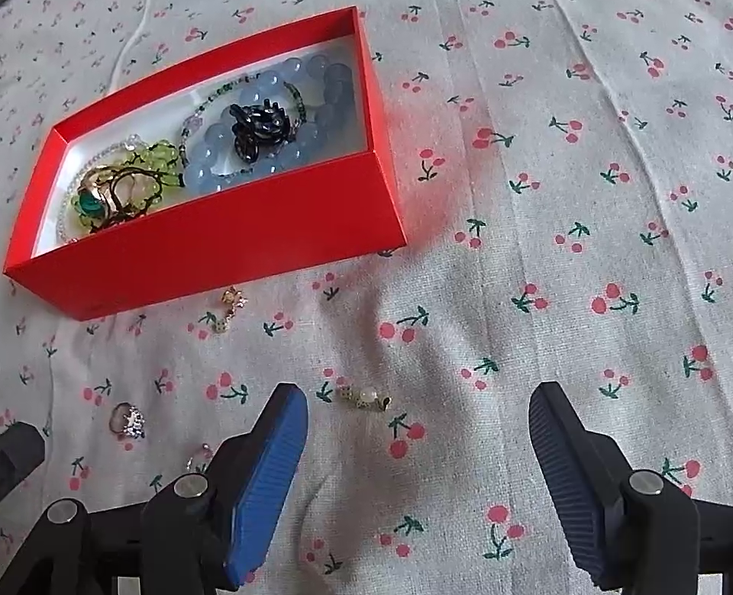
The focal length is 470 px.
How far would I have to move to get from the spot at (x=485, y=560) to the spot at (x=283, y=178) in a straight line (inches)? Digits only. -> 5.4
Which is farther away in this picture, the spot at (x=280, y=195) or the spot at (x=485, y=560)? -> spot at (x=280, y=195)
Checking: how far is the spot at (x=283, y=178) from my camera right now (inches)? Digits only. -> 5.7
how far between the spot at (x=280, y=195) and the spot at (x=172, y=399)
Answer in inches. Digits only. -> 4.0
